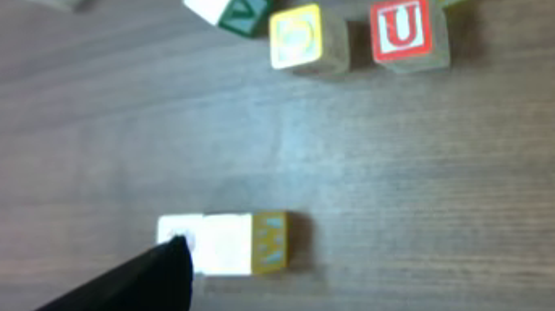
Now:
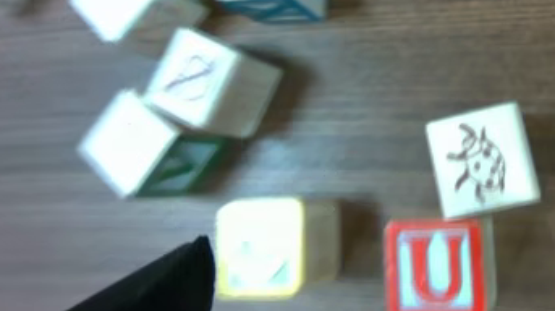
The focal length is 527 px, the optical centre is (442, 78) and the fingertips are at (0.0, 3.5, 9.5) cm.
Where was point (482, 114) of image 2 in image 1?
out of view
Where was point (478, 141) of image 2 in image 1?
out of view
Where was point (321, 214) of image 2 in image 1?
[334, 22]
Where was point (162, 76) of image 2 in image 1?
out of view
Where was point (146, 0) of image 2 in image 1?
out of view
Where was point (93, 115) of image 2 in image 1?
out of view
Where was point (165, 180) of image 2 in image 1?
[235, 19]
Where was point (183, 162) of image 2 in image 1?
[247, 8]
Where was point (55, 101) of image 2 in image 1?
out of view
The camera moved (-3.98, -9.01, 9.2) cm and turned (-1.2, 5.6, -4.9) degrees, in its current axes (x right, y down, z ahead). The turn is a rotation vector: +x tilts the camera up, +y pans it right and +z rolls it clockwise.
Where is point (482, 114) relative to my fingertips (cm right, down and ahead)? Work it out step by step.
In image 1: out of view, so can't triangulate
Estimated depth ≈ 16.3 cm
Right of the camera = (x - centre x) * depth / focal length = (482 - 442) * 16.3 / 527 = 1.2 cm
Down from the camera = (y - centre y) * depth / focal length = (114 - 78) * 16.3 / 527 = 1.1 cm
From the fingertips = (right, down, depth) - fingertips = (1.2, 1.1, 16.3) - (0.0, 3.5, 9.5) = (1.2, -2.4, 6.8) cm
Between the fingers? no
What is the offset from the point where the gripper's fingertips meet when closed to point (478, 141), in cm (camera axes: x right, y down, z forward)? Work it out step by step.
In image 1: out of view, so can't triangulate
Estimated depth ≈ 16.2 cm
Right of the camera = (x - centre x) * depth / focal length = (478 - 442) * 16.2 / 527 = 1.1 cm
Down from the camera = (y - centre y) * depth / focal length = (141 - 78) * 16.2 / 527 = 1.9 cm
From the fingertips = (right, down, depth) - fingertips = (1.1, 1.9, 16.2) - (0.0, 3.5, 9.5) = (1.1, -1.6, 6.7) cm
Between the fingers? no
